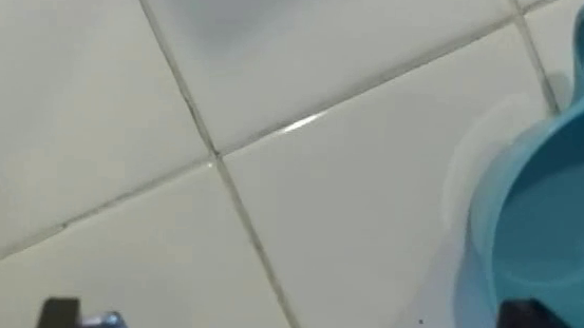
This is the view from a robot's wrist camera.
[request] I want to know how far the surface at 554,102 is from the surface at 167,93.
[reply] Approximately 13.3 cm.
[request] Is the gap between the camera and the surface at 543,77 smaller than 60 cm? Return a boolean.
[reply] True
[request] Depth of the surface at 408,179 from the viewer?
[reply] Approximately 29.0 cm.
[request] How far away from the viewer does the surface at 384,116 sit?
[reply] Approximately 28.6 cm.
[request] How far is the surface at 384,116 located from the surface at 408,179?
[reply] Approximately 2.4 cm.
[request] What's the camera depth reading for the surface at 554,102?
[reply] Approximately 29.1 cm.
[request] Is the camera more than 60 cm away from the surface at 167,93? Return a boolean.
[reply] False
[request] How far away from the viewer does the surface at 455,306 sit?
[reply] Approximately 29.6 cm.
